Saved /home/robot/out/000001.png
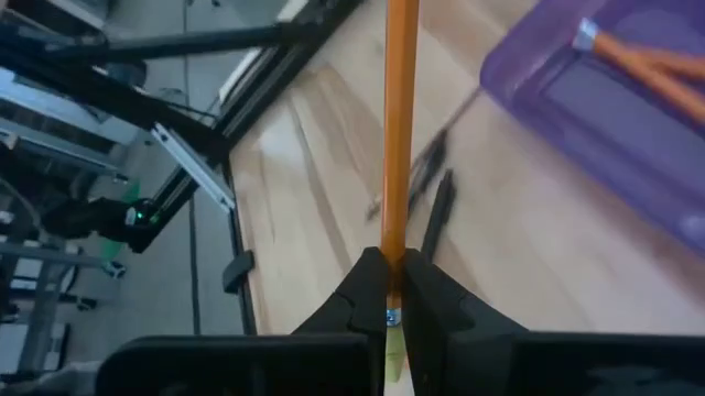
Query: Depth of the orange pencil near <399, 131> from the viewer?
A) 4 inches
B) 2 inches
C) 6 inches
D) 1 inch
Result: A)
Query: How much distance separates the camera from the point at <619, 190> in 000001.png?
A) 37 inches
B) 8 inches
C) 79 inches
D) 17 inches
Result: B)
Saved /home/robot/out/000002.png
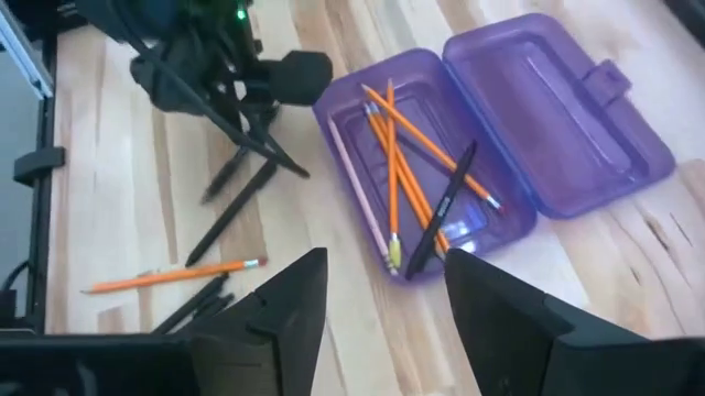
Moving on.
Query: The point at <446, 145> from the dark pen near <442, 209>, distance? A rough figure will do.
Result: 3 inches
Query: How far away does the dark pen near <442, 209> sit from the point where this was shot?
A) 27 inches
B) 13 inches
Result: B)
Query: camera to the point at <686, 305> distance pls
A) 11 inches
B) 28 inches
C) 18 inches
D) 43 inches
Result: A)
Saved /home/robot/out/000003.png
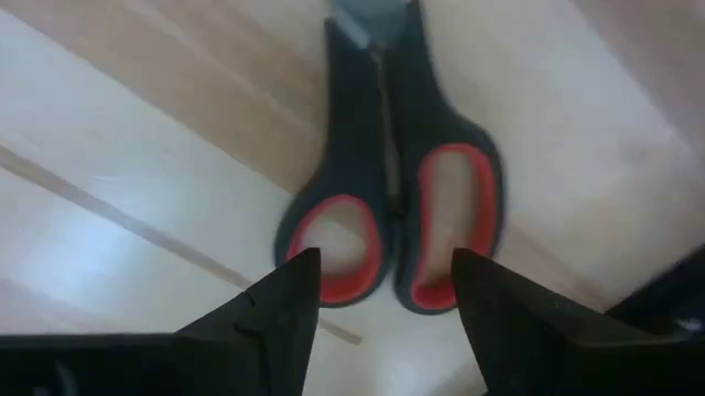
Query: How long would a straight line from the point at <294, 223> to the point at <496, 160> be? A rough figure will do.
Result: 3 inches
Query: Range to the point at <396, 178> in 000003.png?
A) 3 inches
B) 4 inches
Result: B)
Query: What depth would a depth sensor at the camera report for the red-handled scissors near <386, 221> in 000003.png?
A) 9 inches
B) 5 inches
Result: B)
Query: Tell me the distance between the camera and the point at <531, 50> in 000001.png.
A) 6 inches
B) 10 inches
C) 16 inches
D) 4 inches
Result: B)
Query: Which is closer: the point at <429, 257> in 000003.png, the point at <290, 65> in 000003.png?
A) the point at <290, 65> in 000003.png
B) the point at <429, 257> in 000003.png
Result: A)
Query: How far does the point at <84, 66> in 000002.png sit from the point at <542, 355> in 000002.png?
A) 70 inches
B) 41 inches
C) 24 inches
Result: C)
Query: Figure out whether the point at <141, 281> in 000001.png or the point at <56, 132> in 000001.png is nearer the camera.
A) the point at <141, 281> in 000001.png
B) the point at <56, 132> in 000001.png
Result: A)
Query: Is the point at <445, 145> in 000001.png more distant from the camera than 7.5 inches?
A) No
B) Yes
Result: B)
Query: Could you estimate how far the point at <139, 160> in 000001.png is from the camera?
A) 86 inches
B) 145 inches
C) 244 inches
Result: B)
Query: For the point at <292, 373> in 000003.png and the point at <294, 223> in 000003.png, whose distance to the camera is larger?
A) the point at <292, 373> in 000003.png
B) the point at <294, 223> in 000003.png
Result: B)
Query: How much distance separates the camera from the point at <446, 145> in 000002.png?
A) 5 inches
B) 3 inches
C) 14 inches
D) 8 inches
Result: C)
